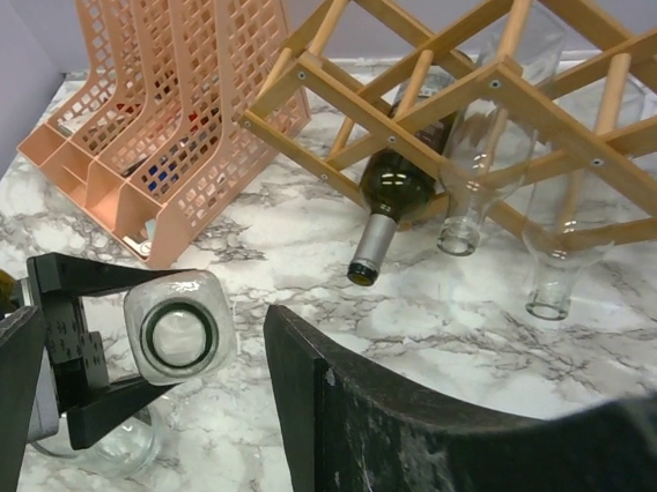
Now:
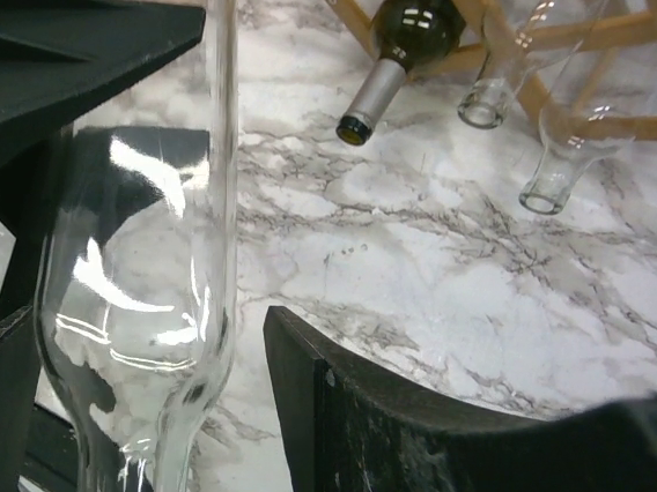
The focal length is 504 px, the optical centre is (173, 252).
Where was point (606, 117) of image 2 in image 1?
[576, 229]
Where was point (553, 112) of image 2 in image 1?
[535, 232]
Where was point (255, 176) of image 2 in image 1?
hidden
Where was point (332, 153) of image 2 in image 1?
[356, 295]
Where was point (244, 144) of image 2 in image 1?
[278, 300]
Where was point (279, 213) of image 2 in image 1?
hidden
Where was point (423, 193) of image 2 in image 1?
[446, 318]
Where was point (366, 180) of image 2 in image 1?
[391, 315]
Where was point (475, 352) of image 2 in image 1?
hidden
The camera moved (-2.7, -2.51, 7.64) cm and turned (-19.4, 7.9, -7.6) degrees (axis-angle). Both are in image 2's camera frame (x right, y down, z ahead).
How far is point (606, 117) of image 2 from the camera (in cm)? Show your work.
In image 1: (576, 229)
Lens distortion: too large to triangulate
Estimated depth ≈ 37.2 cm
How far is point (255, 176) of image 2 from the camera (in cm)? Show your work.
In image 1: hidden, so can't triangulate
Estimated depth ≈ 50.5 cm
